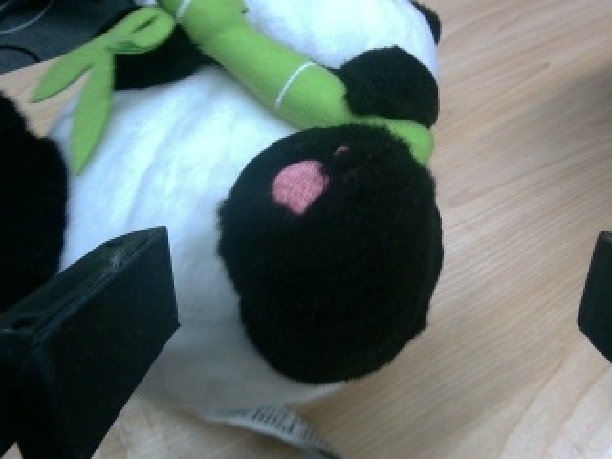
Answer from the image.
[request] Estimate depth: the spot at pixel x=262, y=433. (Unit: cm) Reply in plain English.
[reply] From the lens, the spot at pixel x=262, y=433 is about 16.8 cm away.
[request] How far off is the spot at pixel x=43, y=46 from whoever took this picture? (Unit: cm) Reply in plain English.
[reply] Looking through the camera, the spot at pixel x=43, y=46 is about 144.5 cm away.
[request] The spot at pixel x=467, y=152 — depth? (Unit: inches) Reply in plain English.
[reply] The camera sees the spot at pixel x=467, y=152 at a depth of 9.5 in.
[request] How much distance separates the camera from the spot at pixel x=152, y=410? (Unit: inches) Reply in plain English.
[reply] The estimated depth of the spot at pixel x=152, y=410 from the camera is 7.0 in.
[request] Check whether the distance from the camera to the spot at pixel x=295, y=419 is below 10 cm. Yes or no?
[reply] no
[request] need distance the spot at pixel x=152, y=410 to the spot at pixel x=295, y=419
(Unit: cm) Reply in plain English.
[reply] Measured in 3D, the distance from the spot at pixel x=152, y=410 to the spot at pixel x=295, y=419 is 6.0 cm.
